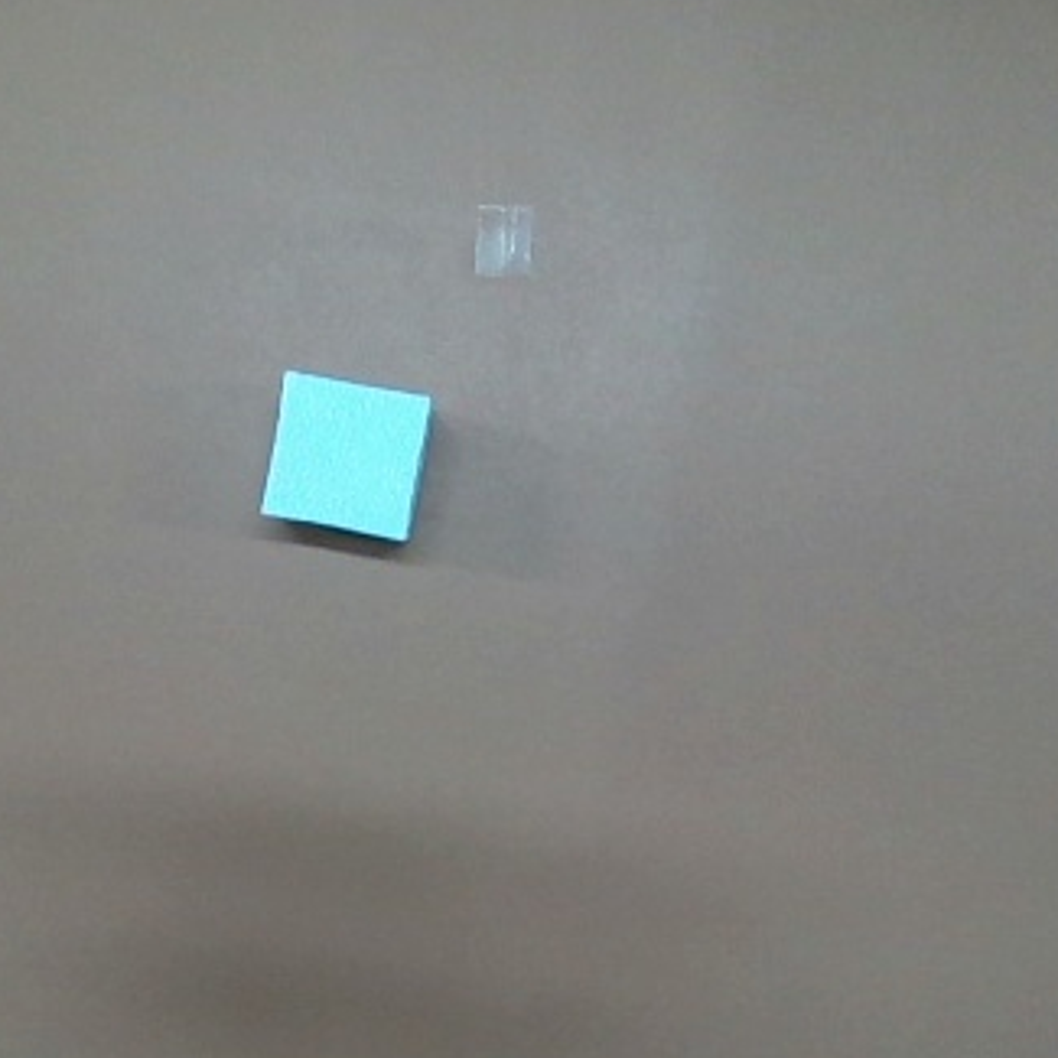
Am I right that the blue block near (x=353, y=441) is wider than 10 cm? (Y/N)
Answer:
N
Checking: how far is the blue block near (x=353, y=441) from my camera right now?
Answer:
about 53.5 cm
